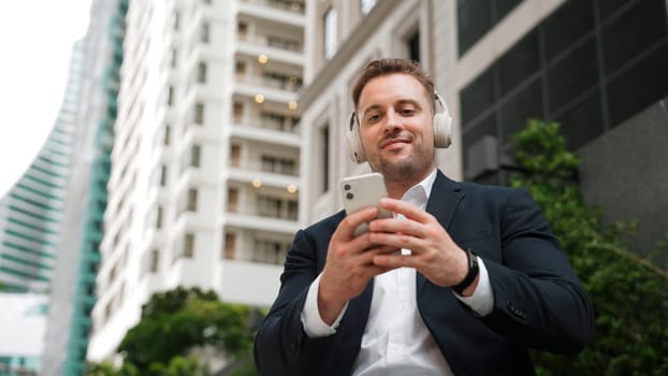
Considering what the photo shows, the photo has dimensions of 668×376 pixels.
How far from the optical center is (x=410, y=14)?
2106cm

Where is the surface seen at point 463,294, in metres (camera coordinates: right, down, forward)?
(0.34, 0.28, 2.42)

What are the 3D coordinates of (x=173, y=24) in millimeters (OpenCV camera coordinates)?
(-11896, -12135, 68000)

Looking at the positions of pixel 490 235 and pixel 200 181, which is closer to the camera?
pixel 490 235

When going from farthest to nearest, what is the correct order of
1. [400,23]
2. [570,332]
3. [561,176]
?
[400,23], [561,176], [570,332]

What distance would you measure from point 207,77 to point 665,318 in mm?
51643

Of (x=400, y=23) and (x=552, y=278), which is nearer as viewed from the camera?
(x=552, y=278)

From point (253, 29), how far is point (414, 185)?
57061 mm

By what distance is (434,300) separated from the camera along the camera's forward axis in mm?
2631

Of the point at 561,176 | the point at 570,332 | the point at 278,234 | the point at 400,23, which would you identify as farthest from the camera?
the point at 278,234

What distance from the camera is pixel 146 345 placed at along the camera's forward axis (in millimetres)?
40438

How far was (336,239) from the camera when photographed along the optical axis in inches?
95.4

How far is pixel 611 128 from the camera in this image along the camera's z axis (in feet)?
41.5

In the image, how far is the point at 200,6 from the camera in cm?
6138

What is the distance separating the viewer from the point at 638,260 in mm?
9211

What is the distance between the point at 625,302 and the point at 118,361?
58.6 metres

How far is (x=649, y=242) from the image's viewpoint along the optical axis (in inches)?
420

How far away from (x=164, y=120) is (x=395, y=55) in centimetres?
4476

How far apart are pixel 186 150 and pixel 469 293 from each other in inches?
2261

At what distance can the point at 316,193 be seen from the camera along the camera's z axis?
2506 cm

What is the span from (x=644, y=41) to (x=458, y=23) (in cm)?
638

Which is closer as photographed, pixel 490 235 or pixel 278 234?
pixel 490 235

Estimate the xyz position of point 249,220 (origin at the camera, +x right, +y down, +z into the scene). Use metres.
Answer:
(-4.94, 1.92, 53.78)
